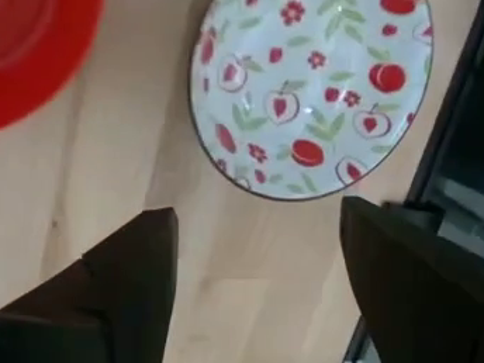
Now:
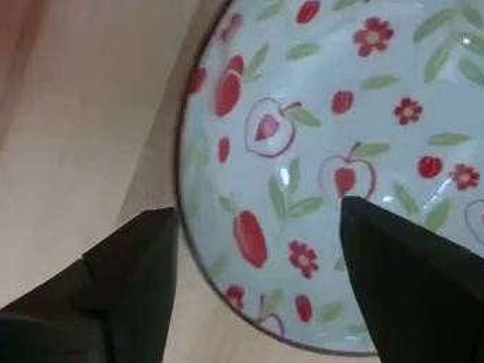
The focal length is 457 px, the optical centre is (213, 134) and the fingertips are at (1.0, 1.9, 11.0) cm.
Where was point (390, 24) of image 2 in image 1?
[302, 4]
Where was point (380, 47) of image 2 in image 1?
[297, 19]
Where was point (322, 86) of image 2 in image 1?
[263, 45]
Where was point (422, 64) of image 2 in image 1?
[323, 28]
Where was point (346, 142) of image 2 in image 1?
[279, 81]
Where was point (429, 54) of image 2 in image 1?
[327, 22]
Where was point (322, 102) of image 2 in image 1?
[264, 55]
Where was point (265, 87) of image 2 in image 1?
[228, 47]
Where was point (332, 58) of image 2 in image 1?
[268, 27]
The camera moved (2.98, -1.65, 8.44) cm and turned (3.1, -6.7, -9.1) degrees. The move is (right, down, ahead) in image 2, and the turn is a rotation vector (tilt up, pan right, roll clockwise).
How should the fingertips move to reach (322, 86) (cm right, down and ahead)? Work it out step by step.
Match in image 1: (263, 45)
Lens distortion: small
With the camera's turn undone = (263, 45) rotated by (-3.1, 6.7, 9.1) degrees = (329, 82)
Parallax in x = 329 - 322 = 7 px, too small to triangulate
Estimated depth ~ 15.0 cm
Right of the camera = (x - centre x) * depth / focal length = (322 - 213) * 15.0 / 457 = 3.6 cm
Down from the camera = (y - centre y) * depth / focal length = (86 - 134) * 15.0 / 457 = -1.6 cm
From the fingertips = (right, down, depth) - fingertips = (3.6, -1.6, 15.0) - (1.0, 1.9, 11.0) = (2.6, -3.5, 4.0) cm
Between the fingers? no
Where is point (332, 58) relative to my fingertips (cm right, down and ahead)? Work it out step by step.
Match in image 1: (268, 27)
Lens distortion: small
With the camera's turn undone = (268, 27) rotated by (-3.1, 6.7, 9.1) degrees = (337, 65)
Parallax in y = 65 - 58 = 7 px, too small to triangulate
Estimated depth ~ 14.7 cm
Right of the camera = (x - centre x) * depth / focal length = (332 - 213) * 14.7 / 457 = 3.8 cm
Down from the camera = (y - centre y) * depth / focal length = (58 - 134) * 14.7 / 457 = -2.4 cm
From the fingertips = (right, down, depth) - fingertips = (3.8, -2.4, 14.7) - (1.0, 1.9, 11.0) = (2.8, -4.3, 3.7) cm
Between the fingers? no
